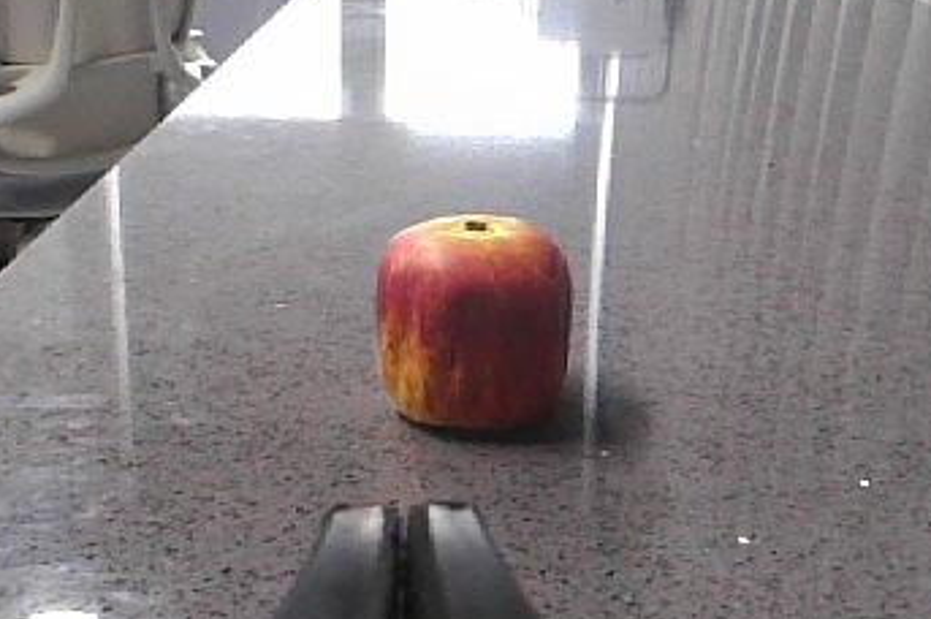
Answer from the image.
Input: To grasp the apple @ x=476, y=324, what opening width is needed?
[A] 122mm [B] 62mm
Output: B
